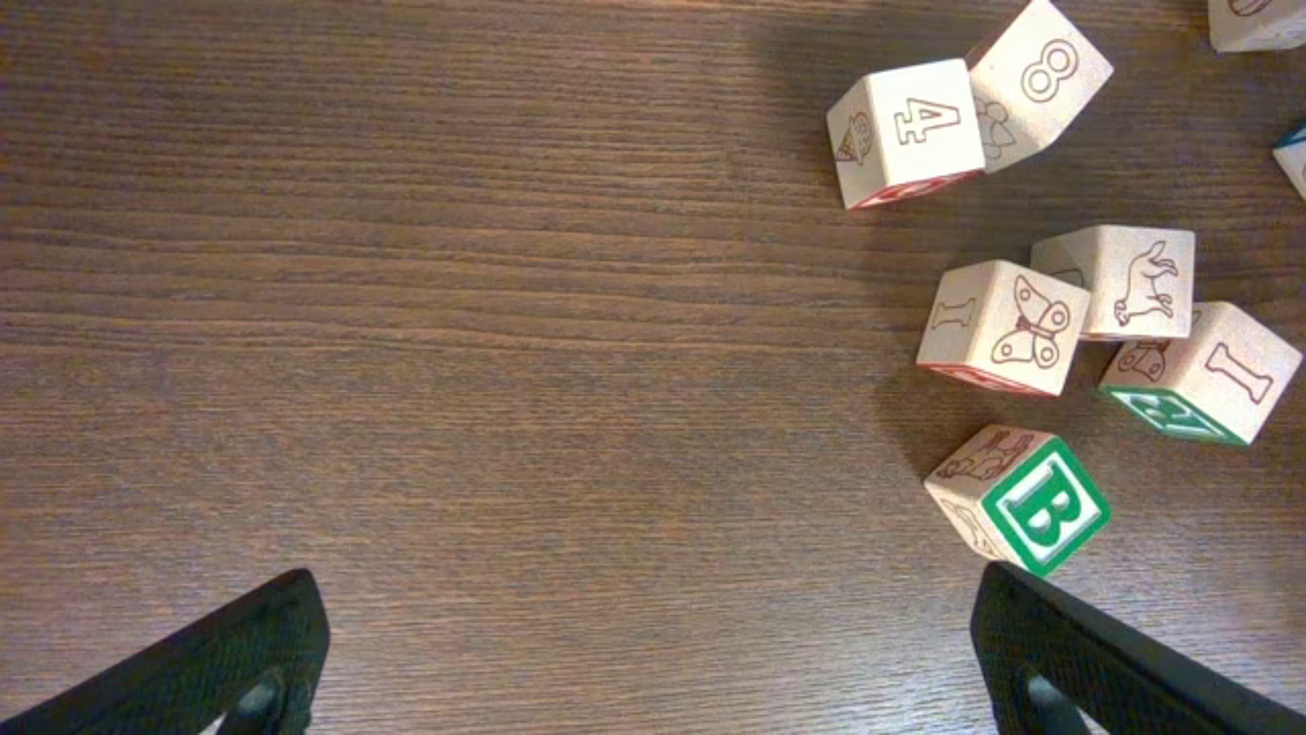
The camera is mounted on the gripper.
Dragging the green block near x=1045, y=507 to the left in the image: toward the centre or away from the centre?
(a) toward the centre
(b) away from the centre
(a)
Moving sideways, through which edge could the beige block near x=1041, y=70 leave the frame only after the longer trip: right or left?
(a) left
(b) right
(a)
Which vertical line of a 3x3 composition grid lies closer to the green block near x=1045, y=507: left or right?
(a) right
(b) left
(a)
